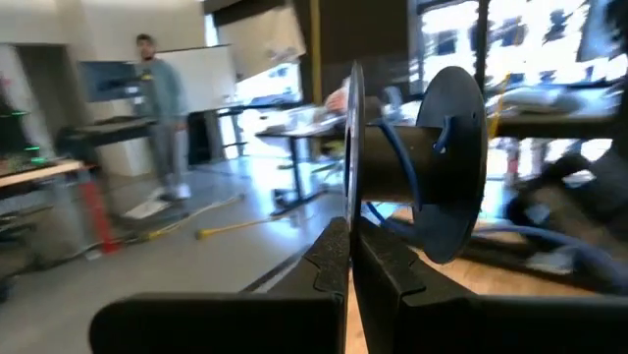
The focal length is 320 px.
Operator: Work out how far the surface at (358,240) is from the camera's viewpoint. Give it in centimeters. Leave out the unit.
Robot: 8.8
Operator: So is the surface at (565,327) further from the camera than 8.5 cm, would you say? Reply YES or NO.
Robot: NO
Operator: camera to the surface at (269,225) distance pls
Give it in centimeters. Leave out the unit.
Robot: 293.7
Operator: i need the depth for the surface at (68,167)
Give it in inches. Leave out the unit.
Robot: 95.4
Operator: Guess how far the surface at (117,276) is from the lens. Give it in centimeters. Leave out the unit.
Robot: 228.9
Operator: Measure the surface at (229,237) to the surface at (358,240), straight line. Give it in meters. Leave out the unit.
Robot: 2.820
